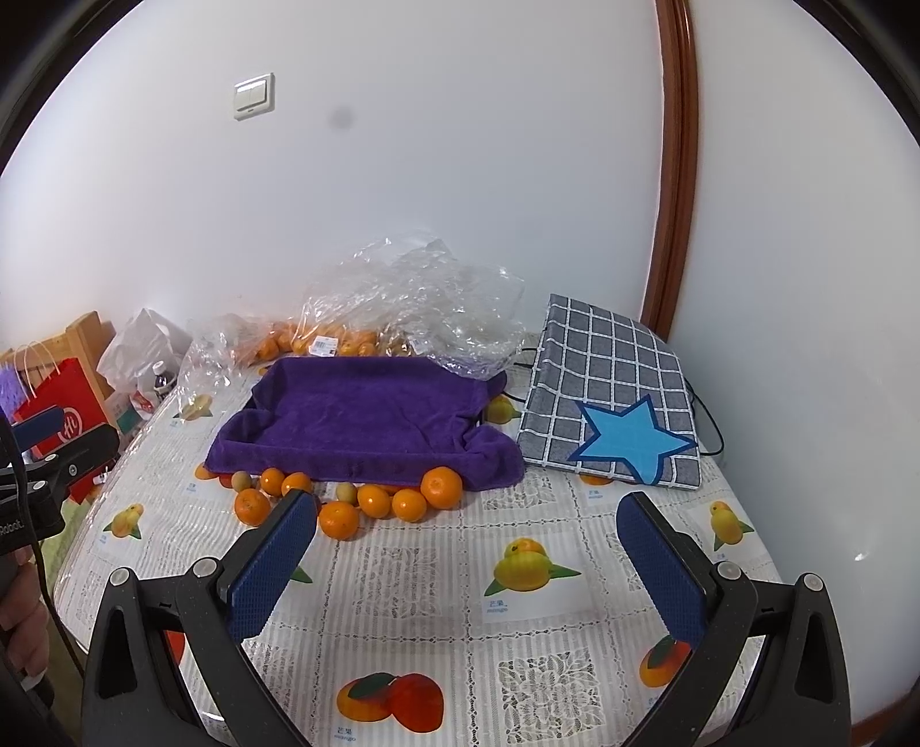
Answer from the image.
Q: Say someone nudges the bottle @ (164, 382) straight toward the middle of the picture. Would it slide left or right?
A: right
Q: To push the blue star off the nearer of the photo's left and right edges, which side of it do I poke, right or left?
A: left
Q: Reading this image like a line of Arabic text, which would you reach first, the bottle @ (164, 382) or the biggest orange @ (442, 486)?
A: the biggest orange
Q: When the blue star is dragged toward the photo's centre, which side of it leads, right or left?
A: left
Q: If the bottle @ (164, 382) and the pale yellow-green fruit @ (522, 572) were slid sideways until both sat on one line of sight from the camera, which would be hidden behind the other, the pale yellow-green fruit @ (522, 572) or the bottle @ (164, 382)?
A: the bottle
Q: In top-left-origin pixel coordinates, is the y of the pale yellow-green fruit @ (522, 572) minus the y of the blue star negative or positive?
A: positive
